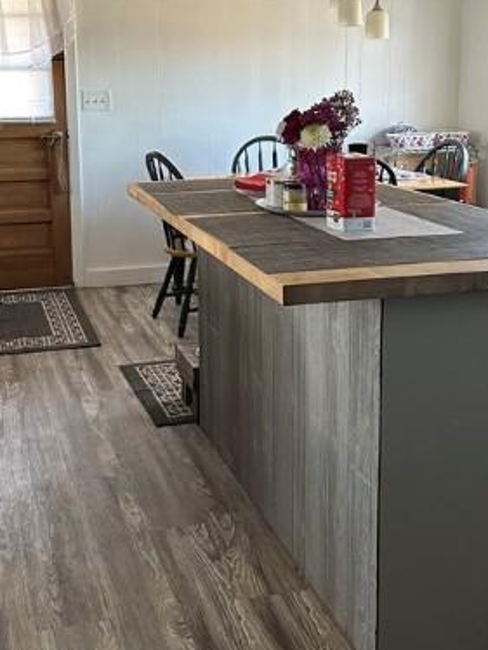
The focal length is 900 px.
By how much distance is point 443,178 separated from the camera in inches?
222

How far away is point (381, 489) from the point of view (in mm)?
2120

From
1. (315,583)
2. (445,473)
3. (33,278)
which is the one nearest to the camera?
(445,473)

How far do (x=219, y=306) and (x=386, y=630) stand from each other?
1.34m

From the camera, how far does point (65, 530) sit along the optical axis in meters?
2.87

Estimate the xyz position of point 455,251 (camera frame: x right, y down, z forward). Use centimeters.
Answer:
(51, -18, 222)

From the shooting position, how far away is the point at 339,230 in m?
2.50

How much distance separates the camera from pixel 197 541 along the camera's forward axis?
2.82 metres

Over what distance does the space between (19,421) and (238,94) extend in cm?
280

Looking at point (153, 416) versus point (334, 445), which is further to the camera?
point (153, 416)

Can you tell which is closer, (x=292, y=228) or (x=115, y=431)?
(x=292, y=228)

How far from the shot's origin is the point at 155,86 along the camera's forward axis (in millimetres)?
5412

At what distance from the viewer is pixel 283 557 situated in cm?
275

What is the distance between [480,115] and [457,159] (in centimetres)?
47

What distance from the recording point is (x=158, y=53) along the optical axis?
537cm

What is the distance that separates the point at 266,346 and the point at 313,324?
42 centimetres

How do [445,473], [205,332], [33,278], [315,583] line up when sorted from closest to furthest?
[445,473]
[315,583]
[205,332]
[33,278]

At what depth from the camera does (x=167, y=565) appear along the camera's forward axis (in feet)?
8.87

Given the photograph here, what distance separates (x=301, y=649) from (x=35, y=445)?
1468mm

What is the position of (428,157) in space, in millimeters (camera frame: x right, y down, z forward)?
(1129, -1032, 5522)

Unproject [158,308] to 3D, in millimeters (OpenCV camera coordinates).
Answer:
(-475, -96, 5014)

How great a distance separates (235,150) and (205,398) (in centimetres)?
254

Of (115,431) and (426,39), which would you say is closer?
(115,431)
